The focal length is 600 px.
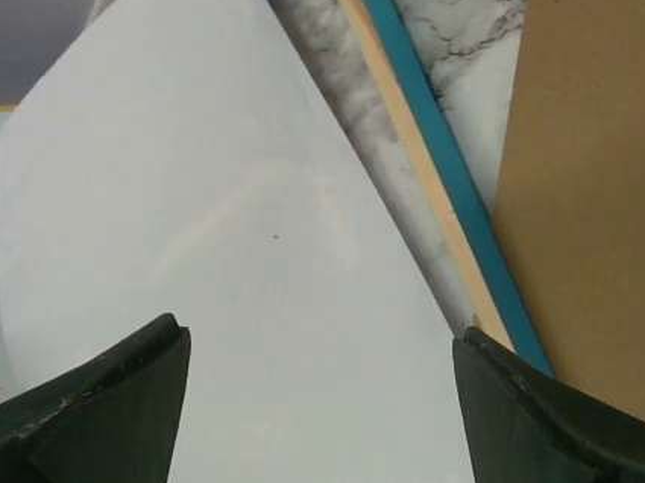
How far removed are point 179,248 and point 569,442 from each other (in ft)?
1.254

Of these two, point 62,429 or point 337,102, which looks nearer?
point 62,429

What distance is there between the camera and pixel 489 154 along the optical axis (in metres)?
0.298

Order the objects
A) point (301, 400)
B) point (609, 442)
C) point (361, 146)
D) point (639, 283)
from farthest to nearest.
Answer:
point (301, 400)
point (361, 146)
point (639, 283)
point (609, 442)

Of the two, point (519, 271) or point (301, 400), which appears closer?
point (519, 271)

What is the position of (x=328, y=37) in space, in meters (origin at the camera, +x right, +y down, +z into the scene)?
(0.004, -0.122, 0.361)

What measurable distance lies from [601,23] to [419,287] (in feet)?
0.586

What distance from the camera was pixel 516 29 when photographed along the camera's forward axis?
0.268 m

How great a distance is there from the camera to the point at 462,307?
0.341 meters

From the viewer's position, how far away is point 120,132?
44.0 centimetres

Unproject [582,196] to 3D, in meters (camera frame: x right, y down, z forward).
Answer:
(0.116, -0.020, 0.263)

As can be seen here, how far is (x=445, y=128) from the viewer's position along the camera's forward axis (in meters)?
0.306

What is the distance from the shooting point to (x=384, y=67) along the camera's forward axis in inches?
11.80

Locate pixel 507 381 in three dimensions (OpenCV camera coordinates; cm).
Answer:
(3.2, 2.4, 10.1)

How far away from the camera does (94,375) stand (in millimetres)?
105

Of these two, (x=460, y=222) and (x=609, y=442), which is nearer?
(x=609, y=442)

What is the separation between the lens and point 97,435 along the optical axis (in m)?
0.094

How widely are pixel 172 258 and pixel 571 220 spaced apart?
279mm

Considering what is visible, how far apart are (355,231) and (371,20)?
0.433ft

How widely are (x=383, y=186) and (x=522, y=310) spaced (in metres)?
0.113

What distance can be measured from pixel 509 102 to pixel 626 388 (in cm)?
14.6

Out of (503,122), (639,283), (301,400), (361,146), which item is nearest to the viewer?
(639,283)

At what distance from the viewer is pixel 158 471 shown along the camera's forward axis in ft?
0.402
